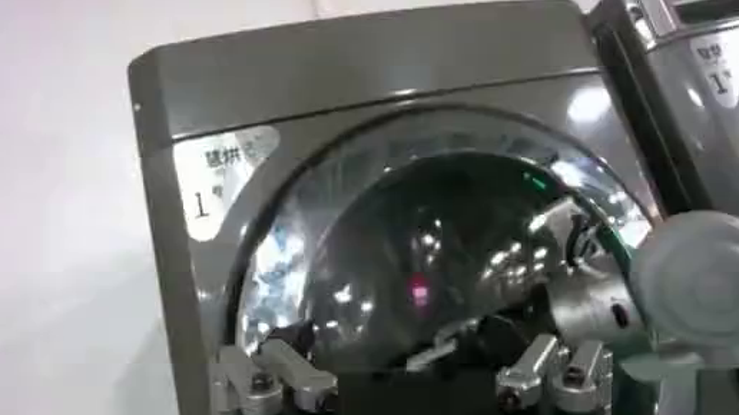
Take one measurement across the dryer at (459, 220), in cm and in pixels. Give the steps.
Actual size: about 58.0 cm
Edges: (158, 268), (652, 190)
Size in pixels = sqrt((652 - 158)^2 + (268 - 190)^2) = 500 px
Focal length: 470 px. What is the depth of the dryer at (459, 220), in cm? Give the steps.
Distance = focal length * actual size / size in pixels = 470 * 58.0 / 500 = 54.5 cm
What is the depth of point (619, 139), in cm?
59.5
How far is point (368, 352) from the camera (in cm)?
51.7
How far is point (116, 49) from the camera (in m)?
1.182
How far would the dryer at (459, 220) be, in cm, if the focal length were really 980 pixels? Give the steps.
Distance = focal length * actual size / size in pixels = 980 * 58.0 / 500 = 113.7 cm
